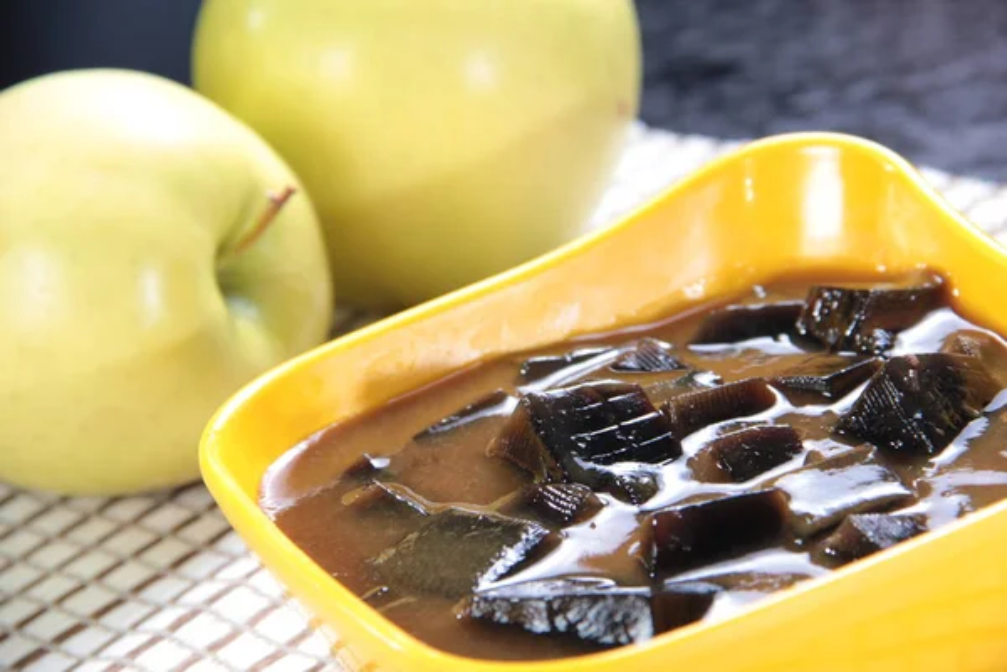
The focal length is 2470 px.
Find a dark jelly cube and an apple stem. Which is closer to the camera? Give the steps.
Dark jelly cube: at (566, 610), depth ≈ 32.5 cm
Apple stem: at (262, 220), depth ≈ 43.4 cm
Depths: 32.5 < 43.4
Closer to the camera: dark jelly cube
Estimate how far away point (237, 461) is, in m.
0.364
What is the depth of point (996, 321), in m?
0.392
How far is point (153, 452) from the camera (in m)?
0.423
